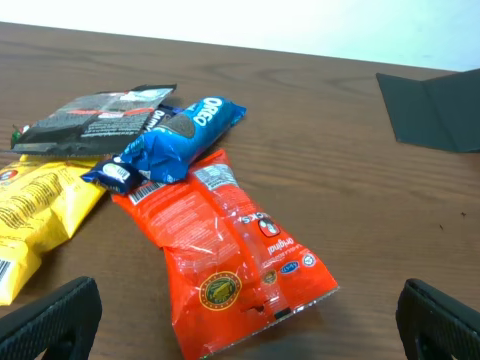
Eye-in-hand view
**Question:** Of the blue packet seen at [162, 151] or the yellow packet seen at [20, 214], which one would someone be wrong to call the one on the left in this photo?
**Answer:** The blue packet

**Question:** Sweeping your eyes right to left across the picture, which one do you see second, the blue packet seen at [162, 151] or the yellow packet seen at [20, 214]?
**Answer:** The yellow packet

